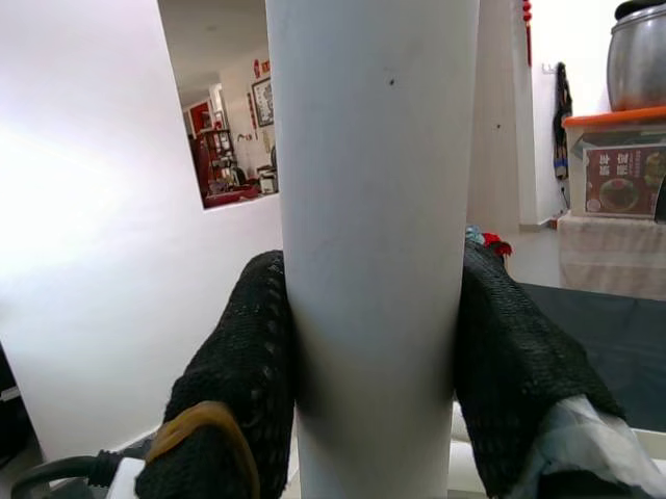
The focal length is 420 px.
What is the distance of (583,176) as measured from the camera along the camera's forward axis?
104.9 centimetres

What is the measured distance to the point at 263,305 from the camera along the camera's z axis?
71 mm

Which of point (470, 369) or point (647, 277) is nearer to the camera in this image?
point (470, 369)

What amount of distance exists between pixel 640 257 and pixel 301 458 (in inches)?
44.35

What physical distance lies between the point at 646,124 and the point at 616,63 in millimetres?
170

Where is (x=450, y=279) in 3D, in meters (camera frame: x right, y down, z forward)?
(0.020, 0.005, 0.071)

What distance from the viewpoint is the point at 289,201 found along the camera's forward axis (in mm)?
70

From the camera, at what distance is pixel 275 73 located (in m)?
0.067

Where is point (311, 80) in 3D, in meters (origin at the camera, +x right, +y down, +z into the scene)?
(-0.003, -0.024, 0.061)

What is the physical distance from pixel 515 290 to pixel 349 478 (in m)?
0.047

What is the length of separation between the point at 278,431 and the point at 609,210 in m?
1.185

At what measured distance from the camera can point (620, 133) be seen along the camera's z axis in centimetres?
95.1

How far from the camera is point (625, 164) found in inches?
37.95

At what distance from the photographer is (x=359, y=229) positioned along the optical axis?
64 mm

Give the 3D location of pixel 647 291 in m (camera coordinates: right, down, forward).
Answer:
(0.722, 0.102, 0.968)

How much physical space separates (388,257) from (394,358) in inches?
0.69

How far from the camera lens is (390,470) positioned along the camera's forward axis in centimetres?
7.8

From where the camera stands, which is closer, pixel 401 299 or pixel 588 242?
pixel 401 299

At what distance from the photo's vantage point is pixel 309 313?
7.1cm

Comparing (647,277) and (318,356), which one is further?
(647,277)

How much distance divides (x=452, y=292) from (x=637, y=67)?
1153mm
